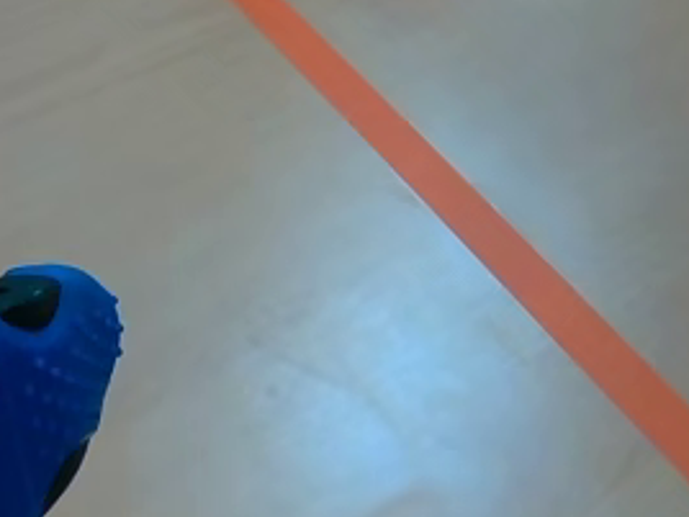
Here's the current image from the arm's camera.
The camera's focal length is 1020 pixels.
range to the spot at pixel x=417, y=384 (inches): 13
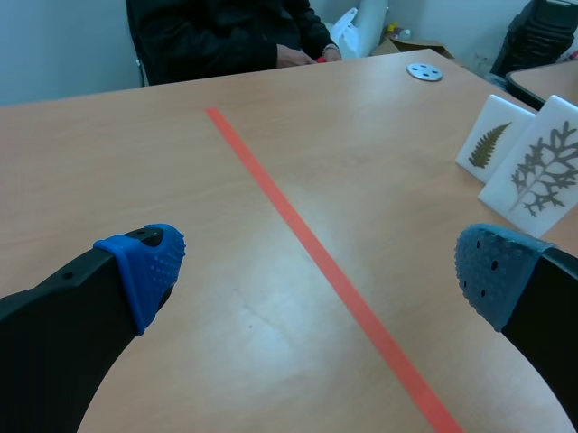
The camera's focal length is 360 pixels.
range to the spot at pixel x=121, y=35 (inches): 38
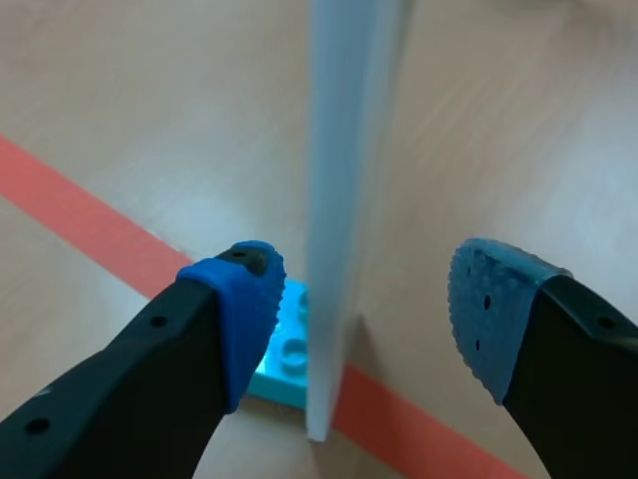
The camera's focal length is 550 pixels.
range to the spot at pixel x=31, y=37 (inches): 10
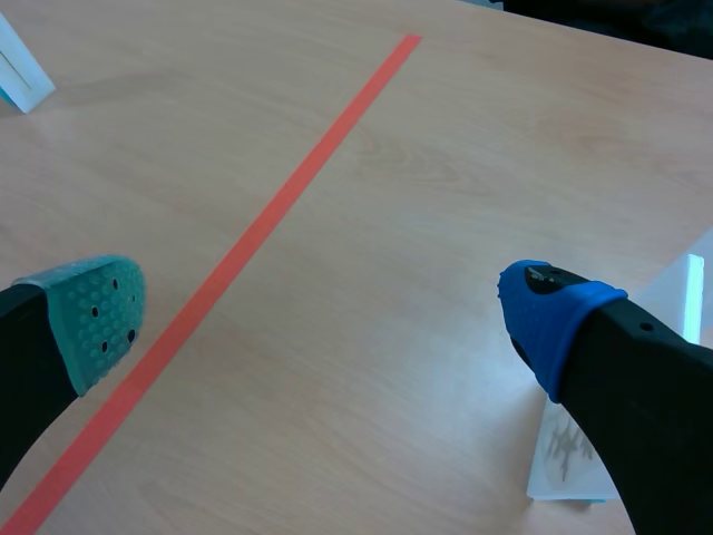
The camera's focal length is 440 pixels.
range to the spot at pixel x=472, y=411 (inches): 12
